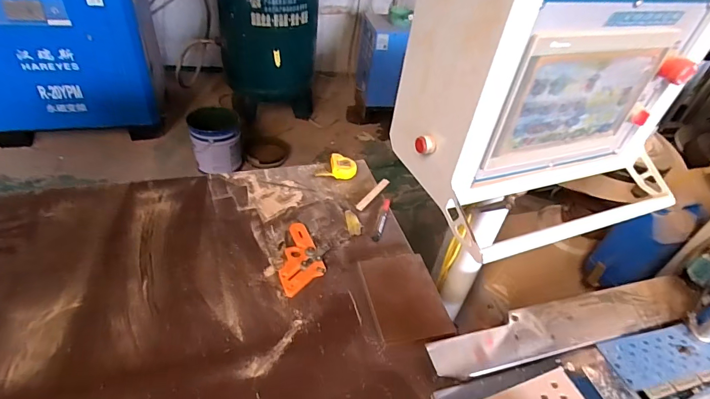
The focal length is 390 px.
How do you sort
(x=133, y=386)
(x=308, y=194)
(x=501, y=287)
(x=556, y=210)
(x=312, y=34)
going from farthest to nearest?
(x=312, y=34) > (x=556, y=210) > (x=501, y=287) > (x=308, y=194) > (x=133, y=386)

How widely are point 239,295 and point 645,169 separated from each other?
77.5cm

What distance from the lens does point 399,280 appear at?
0.783 meters

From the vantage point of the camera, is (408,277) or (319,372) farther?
(408,277)

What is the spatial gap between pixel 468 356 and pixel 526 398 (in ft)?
1.662

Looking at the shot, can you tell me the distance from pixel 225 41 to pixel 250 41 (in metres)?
0.143

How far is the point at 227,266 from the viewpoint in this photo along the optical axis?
78.5 cm

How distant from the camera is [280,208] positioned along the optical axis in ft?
3.053

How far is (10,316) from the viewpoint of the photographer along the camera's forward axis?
675 mm

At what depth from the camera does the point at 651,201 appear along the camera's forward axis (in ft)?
2.278

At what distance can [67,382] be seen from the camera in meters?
0.597

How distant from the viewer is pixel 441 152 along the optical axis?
55.9cm

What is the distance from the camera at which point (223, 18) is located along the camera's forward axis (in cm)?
229.3

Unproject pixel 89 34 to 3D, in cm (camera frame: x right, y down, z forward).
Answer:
(-145.8, -90.8, 214.8)

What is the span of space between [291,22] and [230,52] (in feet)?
1.357

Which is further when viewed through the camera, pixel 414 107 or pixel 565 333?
pixel 565 333

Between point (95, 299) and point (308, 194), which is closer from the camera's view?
point (95, 299)

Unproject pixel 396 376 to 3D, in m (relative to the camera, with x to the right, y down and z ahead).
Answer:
(0.069, 0.296, 0.654)

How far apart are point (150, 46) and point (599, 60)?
2548mm

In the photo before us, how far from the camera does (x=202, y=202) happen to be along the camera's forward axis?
923 millimetres

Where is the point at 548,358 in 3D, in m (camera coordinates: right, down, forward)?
(0.343, 0.281, 0.691)

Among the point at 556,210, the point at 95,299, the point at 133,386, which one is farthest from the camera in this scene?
the point at 556,210

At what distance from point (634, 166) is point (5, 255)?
119.6 cm
